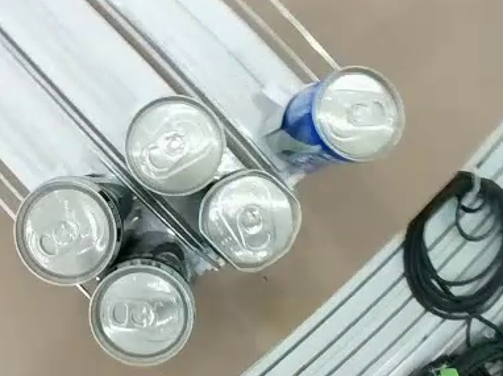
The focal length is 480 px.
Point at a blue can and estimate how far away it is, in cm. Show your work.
Pixel: (348, 116)
Edge pixels: (315, 83), (354, 160)
Size in the image = sqrt((354 - 315)^2 + (160 - 83)^2) = 86 px
True size: about 4.6 cm
Distance from the camera = focal length * true size / size in the image = 480 * 4.6 / 86 = 25.7 cm
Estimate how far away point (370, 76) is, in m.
0.24
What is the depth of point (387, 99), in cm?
24.3
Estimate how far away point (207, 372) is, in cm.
40.2
